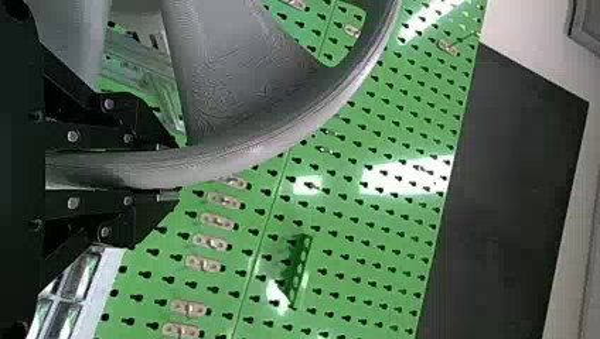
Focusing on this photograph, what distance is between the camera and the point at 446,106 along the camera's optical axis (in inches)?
36.80

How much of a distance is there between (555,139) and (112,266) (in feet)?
5.02

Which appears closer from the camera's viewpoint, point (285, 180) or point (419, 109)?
point (285, 180)

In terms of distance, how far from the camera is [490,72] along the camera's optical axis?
1101 mm

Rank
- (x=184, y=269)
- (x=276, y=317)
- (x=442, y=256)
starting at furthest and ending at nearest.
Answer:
(x=442, y=256) > (x=276, y=317) > (x=184, y=269)

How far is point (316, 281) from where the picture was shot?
0.79m

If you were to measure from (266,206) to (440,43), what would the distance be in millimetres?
733

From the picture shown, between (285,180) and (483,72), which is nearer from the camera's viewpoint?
(285,180)

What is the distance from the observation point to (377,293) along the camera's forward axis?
0.84 m

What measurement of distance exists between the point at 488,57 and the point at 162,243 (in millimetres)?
1226

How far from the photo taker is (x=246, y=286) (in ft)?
2.40

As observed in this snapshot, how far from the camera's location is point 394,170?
0.87 metres

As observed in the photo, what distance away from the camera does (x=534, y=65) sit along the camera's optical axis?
118.0 cm

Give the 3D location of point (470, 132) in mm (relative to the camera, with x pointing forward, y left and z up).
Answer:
(1063, -591, 142)

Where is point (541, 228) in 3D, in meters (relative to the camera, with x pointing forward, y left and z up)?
(1.152, -0.915, -0.213)

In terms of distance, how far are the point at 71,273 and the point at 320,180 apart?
1.789 ft

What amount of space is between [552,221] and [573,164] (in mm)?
261

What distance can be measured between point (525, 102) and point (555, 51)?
28.8cm

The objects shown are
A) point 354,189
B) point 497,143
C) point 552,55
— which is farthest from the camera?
point 552,55

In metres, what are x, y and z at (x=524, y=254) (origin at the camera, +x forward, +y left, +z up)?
(1.119, -0.825, -0.306)

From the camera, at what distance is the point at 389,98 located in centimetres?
87.4

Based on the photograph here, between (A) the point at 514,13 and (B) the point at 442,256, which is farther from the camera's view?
(A) the point at 514,13

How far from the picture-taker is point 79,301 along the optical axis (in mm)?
502
